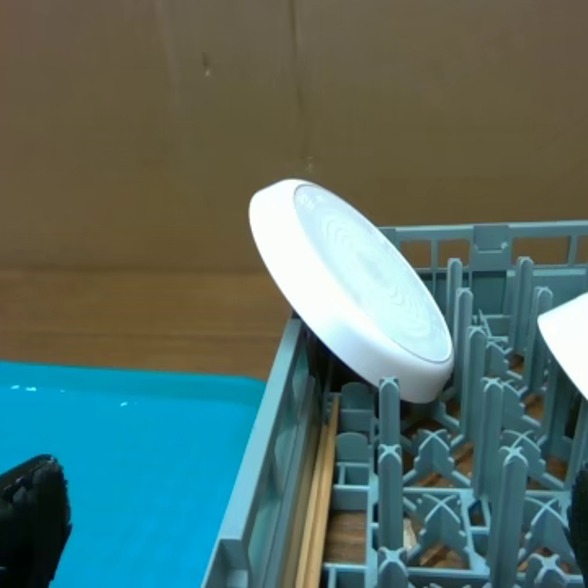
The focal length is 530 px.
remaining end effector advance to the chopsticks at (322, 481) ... 157 millimeters.
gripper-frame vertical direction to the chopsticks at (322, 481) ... Down.
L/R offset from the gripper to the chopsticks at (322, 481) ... 2 millimeters to the right.
